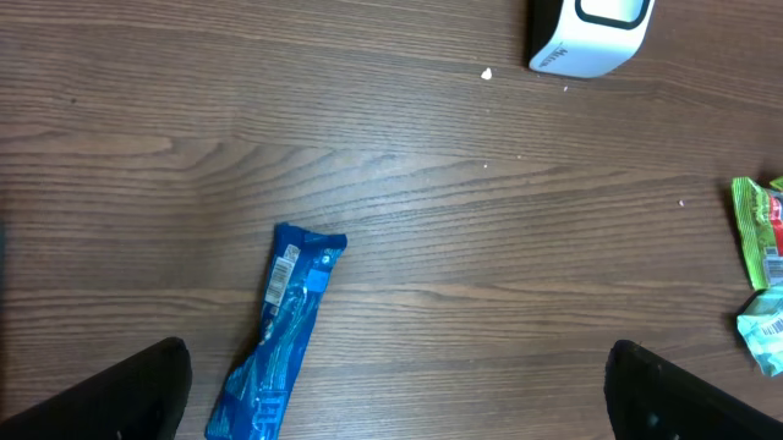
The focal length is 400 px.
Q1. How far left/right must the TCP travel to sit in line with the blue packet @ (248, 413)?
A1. 11.3 cm left.

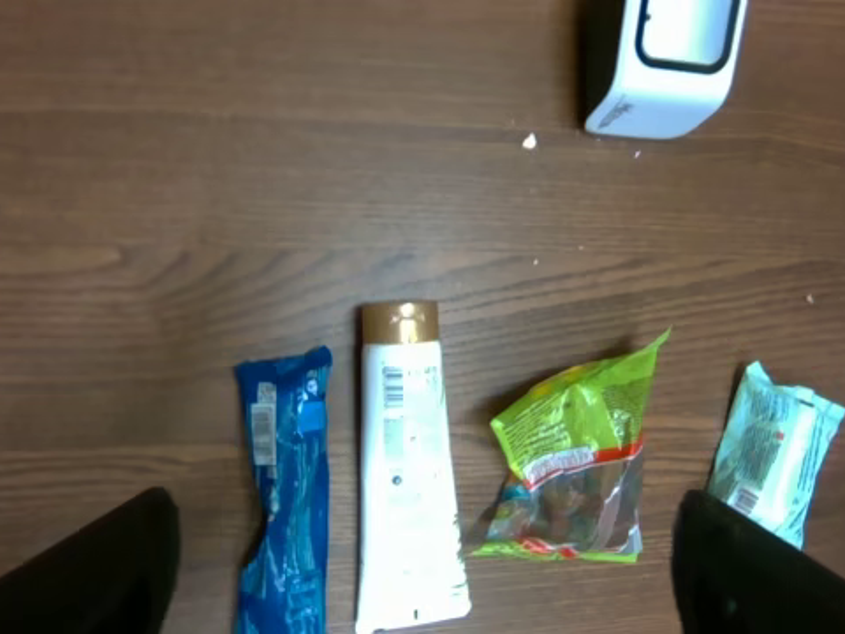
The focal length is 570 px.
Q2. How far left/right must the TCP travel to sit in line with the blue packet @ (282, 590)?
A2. 8.2 cm left.

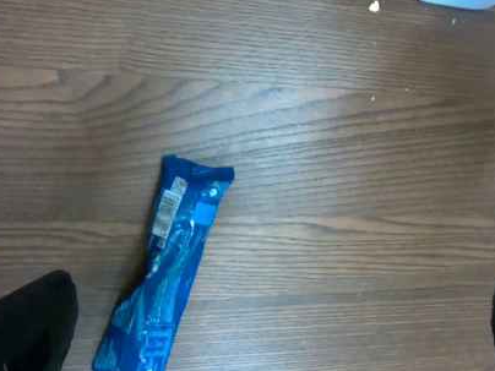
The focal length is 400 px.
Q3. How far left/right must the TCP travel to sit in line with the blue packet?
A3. 11.1 cm left.

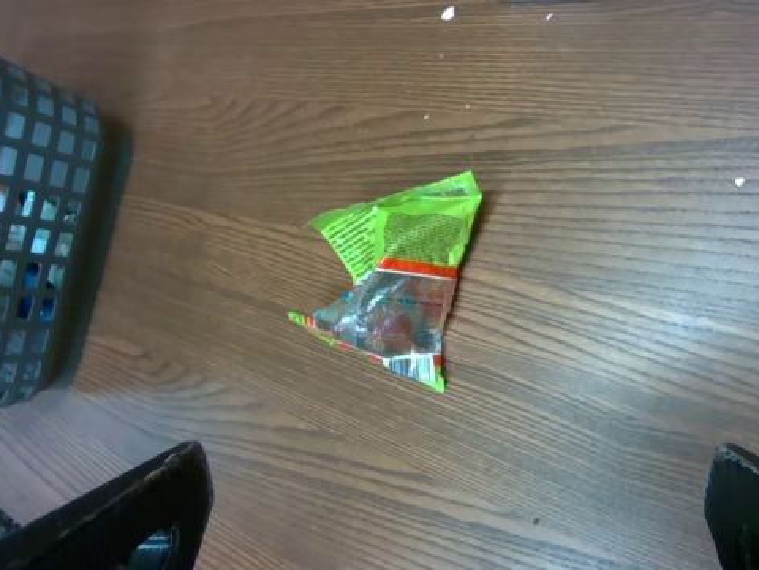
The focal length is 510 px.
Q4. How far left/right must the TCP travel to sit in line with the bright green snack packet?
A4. 4.2 cm left.

